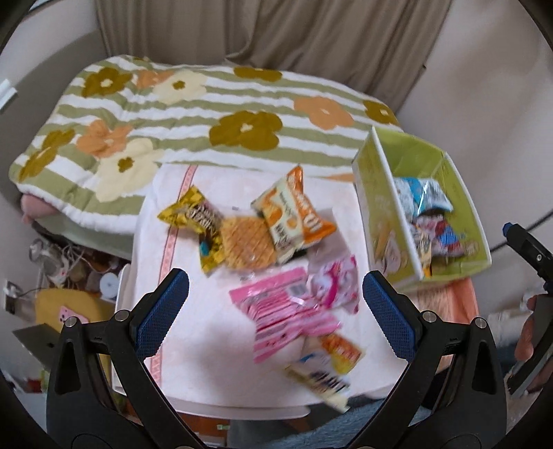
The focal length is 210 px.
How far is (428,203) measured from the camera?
0.383 m

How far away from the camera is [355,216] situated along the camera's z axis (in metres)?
0.403

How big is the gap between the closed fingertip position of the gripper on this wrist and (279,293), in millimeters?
136

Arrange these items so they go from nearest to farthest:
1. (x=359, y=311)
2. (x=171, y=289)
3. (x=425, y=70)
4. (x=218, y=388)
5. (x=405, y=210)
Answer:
(x=171, y=289) < (x=218, y=388) < (x=359, y=311) < (x=405, y=210) < (x=425, y=70)

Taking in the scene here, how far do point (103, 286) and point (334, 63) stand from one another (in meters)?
1.852

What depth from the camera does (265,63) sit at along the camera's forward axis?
3.587 feet

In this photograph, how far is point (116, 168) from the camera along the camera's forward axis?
0.537 meters

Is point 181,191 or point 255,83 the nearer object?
point 181,191

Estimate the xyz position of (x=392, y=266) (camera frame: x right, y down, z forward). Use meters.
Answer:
(0.177, 0.081, 0.279)

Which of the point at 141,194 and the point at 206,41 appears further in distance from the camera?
the point at 206,41

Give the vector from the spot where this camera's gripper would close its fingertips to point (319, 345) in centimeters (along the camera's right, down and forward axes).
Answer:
(5.3, 12.8, 8.8)

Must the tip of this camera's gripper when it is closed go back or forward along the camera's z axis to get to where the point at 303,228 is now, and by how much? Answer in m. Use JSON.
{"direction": "forward", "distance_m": 0.153}

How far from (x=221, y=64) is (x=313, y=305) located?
1.428 metres

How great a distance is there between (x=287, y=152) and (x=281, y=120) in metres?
0.195

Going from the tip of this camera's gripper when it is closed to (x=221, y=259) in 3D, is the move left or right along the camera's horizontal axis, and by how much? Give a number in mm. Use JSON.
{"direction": "left", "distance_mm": 80}

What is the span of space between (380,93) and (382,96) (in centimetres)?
2.4

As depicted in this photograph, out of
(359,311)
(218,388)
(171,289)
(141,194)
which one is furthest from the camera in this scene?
(141,194)

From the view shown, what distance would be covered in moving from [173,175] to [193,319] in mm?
269

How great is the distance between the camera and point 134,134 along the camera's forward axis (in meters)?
0.645

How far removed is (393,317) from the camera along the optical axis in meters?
0.070

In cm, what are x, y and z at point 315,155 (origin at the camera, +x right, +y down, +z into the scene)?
(14.5, -20.9, 74.9)

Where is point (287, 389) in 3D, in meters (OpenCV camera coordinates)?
(0.016, 0.254, 0.226)

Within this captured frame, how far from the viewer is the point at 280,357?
0.252 m

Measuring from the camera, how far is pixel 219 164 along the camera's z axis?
0.624 metres

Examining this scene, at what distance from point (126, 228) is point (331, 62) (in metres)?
1.412

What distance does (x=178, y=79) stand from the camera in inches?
33.11

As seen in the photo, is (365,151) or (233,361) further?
(365,151)
